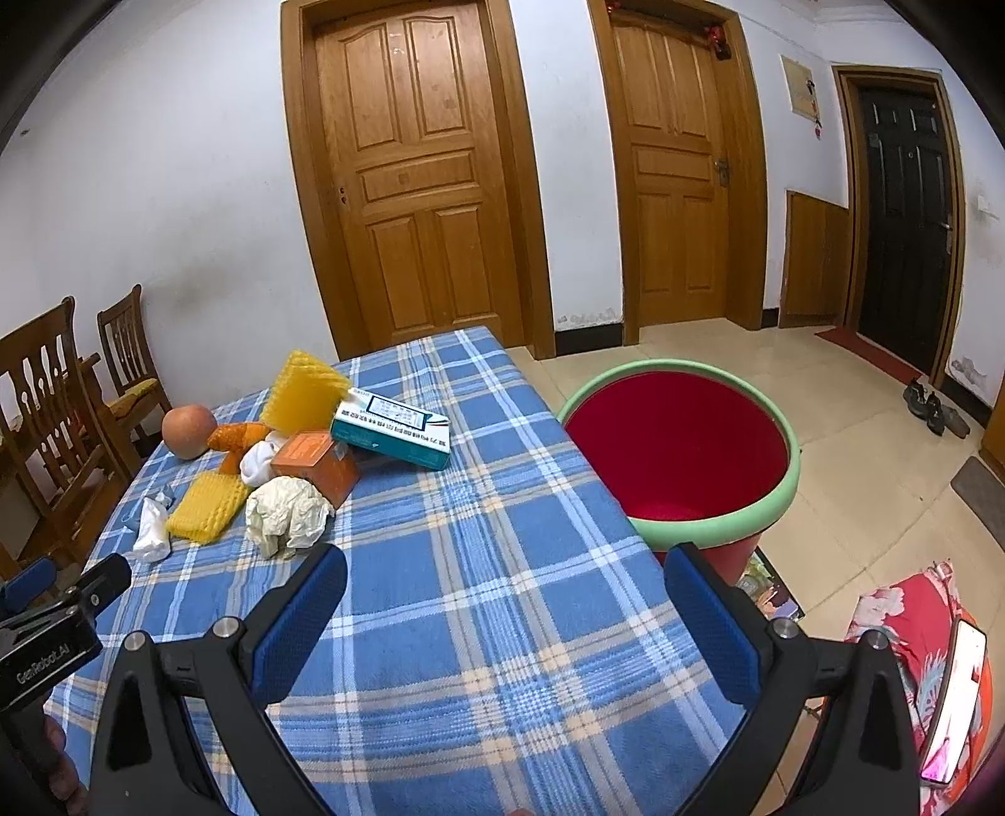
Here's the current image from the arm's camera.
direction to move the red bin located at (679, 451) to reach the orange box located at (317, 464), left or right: left
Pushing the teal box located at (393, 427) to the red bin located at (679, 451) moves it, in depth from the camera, farther
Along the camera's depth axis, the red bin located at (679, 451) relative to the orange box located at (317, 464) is farther.
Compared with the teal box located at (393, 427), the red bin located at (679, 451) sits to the right in the photo.
